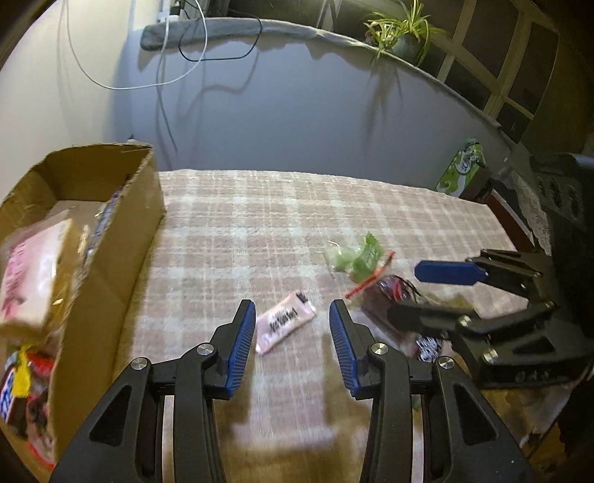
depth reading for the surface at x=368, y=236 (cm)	20
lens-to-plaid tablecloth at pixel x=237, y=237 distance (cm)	18
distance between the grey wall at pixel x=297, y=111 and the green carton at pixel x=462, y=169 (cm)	67
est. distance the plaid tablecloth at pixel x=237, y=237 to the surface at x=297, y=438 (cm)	15
